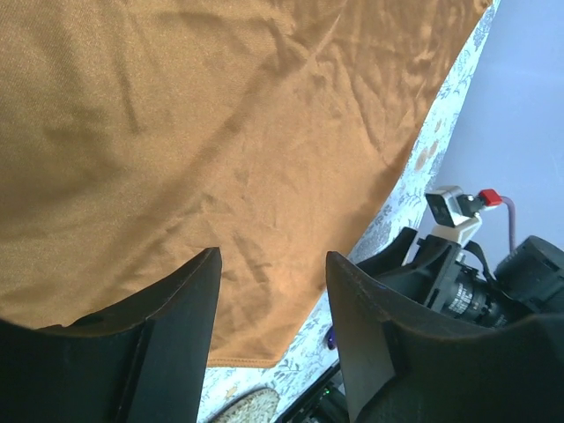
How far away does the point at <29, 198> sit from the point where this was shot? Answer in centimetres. The point at <29, 198> sits about 14.1 cm away.
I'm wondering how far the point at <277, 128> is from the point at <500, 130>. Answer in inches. They're about 19.2 in apart.
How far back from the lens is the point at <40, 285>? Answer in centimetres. That's 15.8 cm.
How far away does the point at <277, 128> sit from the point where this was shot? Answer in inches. About 9.4 in from the camera.
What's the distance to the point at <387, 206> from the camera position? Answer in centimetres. The camera is 47.0 cm from the point at <387, 206>.
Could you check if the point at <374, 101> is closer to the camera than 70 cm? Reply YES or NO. YES
